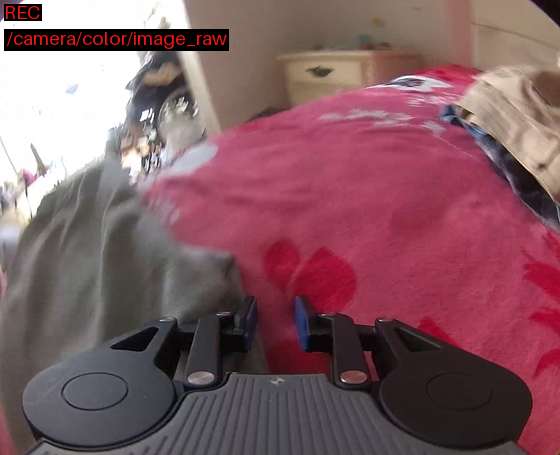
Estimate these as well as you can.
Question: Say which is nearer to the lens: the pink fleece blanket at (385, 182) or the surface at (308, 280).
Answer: the surface at (308, 280)

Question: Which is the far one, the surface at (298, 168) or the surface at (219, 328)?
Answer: the surface at (298, 168)

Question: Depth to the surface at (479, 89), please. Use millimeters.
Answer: 187 millimeters

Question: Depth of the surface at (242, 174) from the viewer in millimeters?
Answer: 257 millimeters

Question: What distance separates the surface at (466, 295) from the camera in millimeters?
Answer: 121 millimeters

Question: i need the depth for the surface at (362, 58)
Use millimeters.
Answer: 697 millimeters

